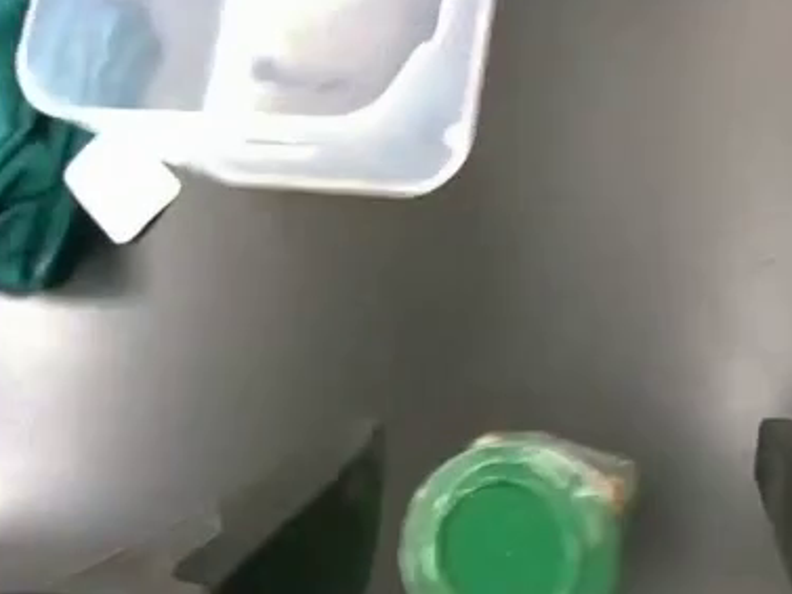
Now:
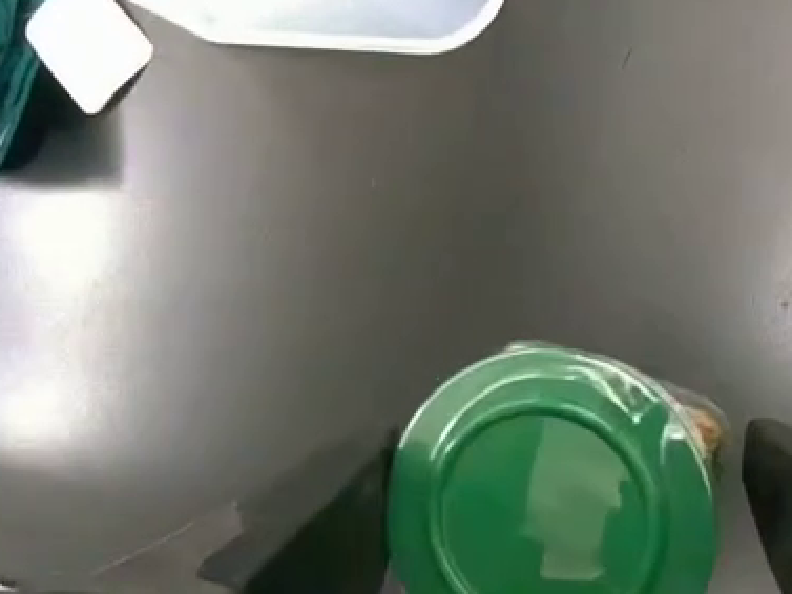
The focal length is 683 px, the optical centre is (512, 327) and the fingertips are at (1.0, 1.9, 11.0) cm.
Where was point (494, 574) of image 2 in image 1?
[479, 591]
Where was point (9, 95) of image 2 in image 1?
[51, 229]
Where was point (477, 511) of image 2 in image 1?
[472, 550]
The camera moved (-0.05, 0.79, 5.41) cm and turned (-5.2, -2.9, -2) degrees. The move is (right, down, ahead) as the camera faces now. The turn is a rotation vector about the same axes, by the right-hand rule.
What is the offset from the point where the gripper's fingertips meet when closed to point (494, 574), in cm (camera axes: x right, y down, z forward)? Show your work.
Same point in image 1: (479, 591)
Lens distortion: small
Corrected for the turn = (479, 591) rotated by (5.2, 2.9, 2) degrees = (506, 521)
Disparity in y = 521 − 574 = -53 px
Pixels from centre = 521 − 327 = 194 px
Depth = (focal length × move down − pixels from centre × move ahead) / disparity = (683 × 0.79 − 194 × 5.41) / (-53) = (539.57 − 1049.54) / (-53) = -509.97 / (-53) = 9.6 cm
Right of the camera = (x − centre x) × depth / focal length = (494 − 512) × 9.6 / 683 = -0.3 cm
Down from the camera = (y − centre y) × depth / focal length = (574 − 327) × 9.6 / 683 = 3.5 cm
Offset = (right, down, depth) − fingertips = (-0.3, 3.5, 9.6) − (1.0, 1.9, 11.0) = (-1.3, 1.6, -1.4) cm
If I closed now, would that point be between the fingertips? maybe
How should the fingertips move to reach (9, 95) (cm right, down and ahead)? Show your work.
Same point in image 1: (51, 229)
Lens distortion: small
Corrected for the turn = (51, 229) rotated by (5.2, 2.9, 2) degrees = (97, 154)
Disparity in x = 97 − 9 = 88 px
Pixels from centre = 97 − 512 = -415 px
Depth = (focal length × move right − pixels from centre × move ahead) / disparity = (683 × (-0.05) − (-415) × 5.41) / 88 = (-34.15 − (-2245.15)) / 88 = 2211 / 88 = 25.1 cm
Right of the camera ≈ -18.7 cm
Down from the camera ≈ -8.7 cm
Offset = (right, down, depth) − fingertips = (-18.7, -8.7, 25.1) − (1.0, 1.9, 11.0) = (-19.7, -10.6, 14.1) cm
If I closed now, would that point be between the fingertips? no
